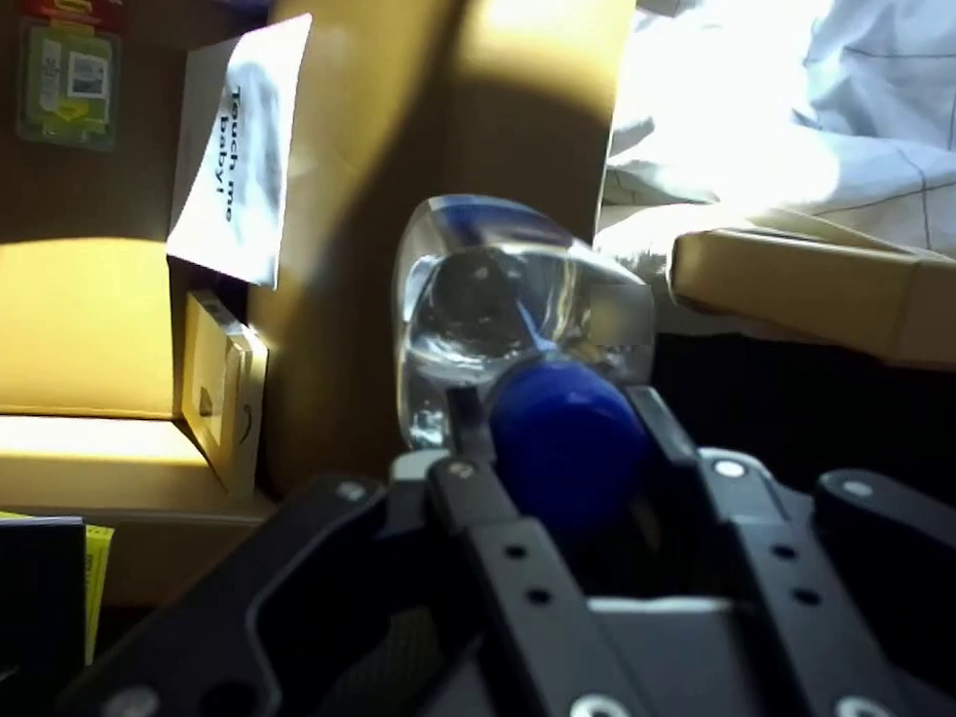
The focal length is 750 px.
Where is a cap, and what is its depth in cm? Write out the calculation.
Pixel: (570, 442)
Opposite edges: (498, 393), (632, 500)
Apparent size = sqrt((632 - 498)^2 + (500 - 393)^2) = 171 px
True size: about 3.4 cm
Distance = focal length * true size / apparent size = 750 * 3.4 / 171 = 14.9 cm
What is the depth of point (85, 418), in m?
0.952
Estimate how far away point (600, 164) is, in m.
0.567
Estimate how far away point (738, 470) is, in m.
0.128
